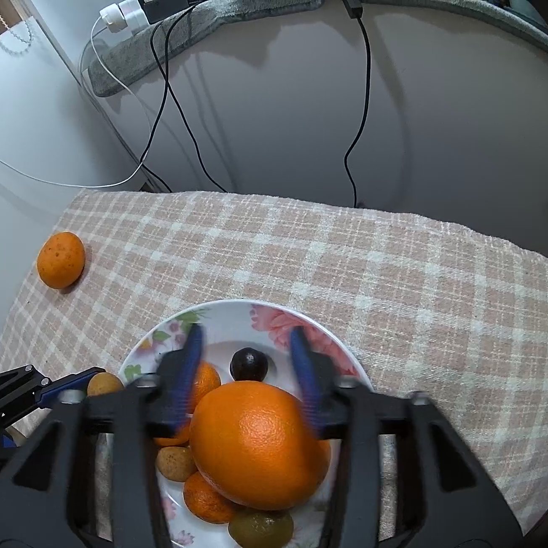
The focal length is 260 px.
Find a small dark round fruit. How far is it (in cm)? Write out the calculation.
Pixel: (248, 364)
Edge pixels: (229, 363), (269, 364)
Apparent span = √((269 - 229)² + (364 - 363)²) = 40 px
Physical span ≈ 2.3 cm
Distance = focal length × physical span / apparent span = 260 × 2.3 / 40 = 14.9 cm
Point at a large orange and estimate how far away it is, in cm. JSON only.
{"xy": [256, 442], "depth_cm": 8.8}
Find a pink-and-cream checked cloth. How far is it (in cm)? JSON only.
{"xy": [389, 295], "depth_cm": 16.3}
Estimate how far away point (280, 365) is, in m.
0.151
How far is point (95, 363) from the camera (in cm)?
21.2
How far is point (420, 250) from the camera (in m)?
0.169
